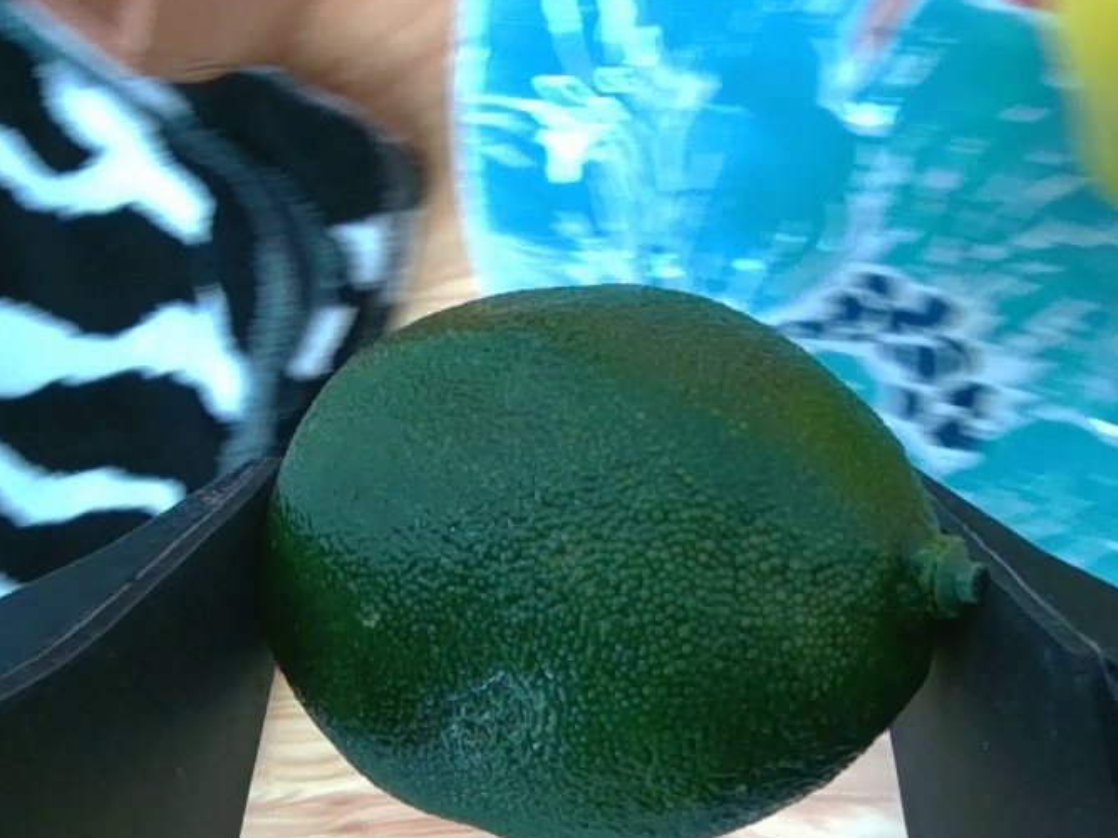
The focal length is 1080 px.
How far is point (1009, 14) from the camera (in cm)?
17.9
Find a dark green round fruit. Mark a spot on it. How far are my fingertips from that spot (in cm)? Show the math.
Where the fingertips would meet: pixel (569, 486), depth ≈ 14.9 cm
Dark green round fruit: pixel (622, 572), depth ≈ 9.7 cm
Forward = object depth - fingertip depth = 9.7 - 14.9 = -5.2 cm
Right of the fingertips ≈ 0.5 cm
Down from the fingertips ≈ 0.2 cm
Straight-line distance = √(forward² + right² + down²) = √((-5.2)² + 0.5² + 0.2²) = 5.2 cm
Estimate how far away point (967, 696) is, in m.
0.100
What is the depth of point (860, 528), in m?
0.102
